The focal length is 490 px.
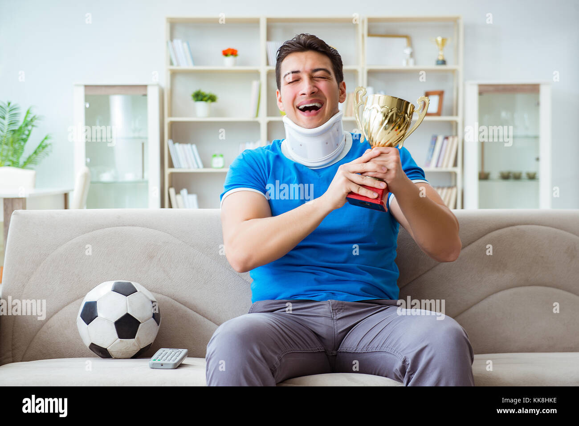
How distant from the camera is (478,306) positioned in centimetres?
156

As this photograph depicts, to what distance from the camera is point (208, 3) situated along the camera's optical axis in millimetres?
4324

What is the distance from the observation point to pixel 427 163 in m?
4.31

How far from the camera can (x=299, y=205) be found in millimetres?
1274

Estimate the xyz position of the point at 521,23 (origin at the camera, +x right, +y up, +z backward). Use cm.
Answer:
(208, 170, -439)

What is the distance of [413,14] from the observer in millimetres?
4348

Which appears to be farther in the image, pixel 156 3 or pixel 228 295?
pixel 156 3

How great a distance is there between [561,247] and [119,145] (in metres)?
3.62

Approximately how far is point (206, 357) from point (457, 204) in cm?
361

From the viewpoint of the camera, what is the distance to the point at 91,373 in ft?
4.10

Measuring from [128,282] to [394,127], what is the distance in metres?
0.86

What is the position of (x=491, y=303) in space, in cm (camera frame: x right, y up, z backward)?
(65, -29, -156)

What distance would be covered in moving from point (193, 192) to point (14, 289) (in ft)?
9.87

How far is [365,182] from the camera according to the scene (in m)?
1.08

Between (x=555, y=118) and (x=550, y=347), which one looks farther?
(x=555, y=118)

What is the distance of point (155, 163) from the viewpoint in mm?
4184

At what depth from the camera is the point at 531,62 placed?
442cm

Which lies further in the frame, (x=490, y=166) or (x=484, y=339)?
(x=490, y=166)

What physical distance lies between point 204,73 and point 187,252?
3.20 metres

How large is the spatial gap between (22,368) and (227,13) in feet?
12.3

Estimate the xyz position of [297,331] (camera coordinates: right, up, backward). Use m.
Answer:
(0.02, -0.28, -1.16)
